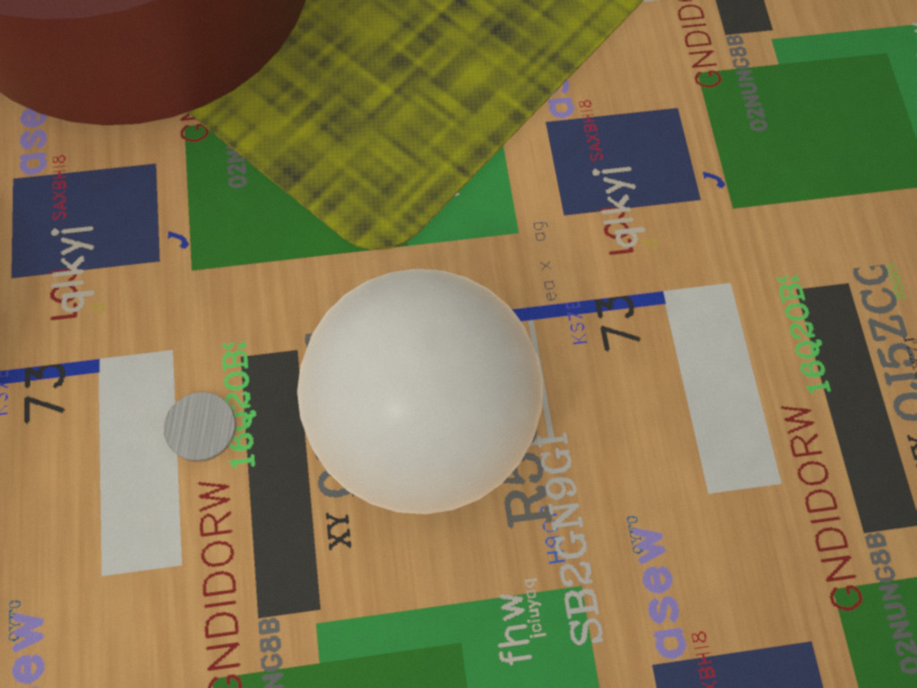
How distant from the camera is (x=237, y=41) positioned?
0.277 meters

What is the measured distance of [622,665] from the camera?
0.241m

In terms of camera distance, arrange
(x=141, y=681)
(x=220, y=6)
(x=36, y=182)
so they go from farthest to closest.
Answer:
(x=36, y=182) > (x=220, y=6) > (x=141, y=681)

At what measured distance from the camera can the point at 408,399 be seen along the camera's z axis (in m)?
0.204

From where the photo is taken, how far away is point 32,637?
239 millimetres

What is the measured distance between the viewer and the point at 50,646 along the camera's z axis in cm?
23.9

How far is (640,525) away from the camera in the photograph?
253 millimetres

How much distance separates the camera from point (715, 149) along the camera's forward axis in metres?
0.292

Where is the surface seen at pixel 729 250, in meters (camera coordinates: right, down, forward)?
(0.078, -0.027, 0.280)

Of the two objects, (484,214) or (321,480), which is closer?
(321,480)

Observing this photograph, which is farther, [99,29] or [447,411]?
[99,29]

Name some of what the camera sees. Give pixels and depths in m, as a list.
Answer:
- ball (420, 391): 0.204 m

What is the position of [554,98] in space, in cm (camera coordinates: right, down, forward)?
(2.9, -7.5, 29.6)

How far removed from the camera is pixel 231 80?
0.946 ft

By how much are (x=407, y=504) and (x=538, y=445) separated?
0.174 feet

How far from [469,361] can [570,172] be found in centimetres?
10.2

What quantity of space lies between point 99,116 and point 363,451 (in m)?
0.143

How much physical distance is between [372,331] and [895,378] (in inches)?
5.97
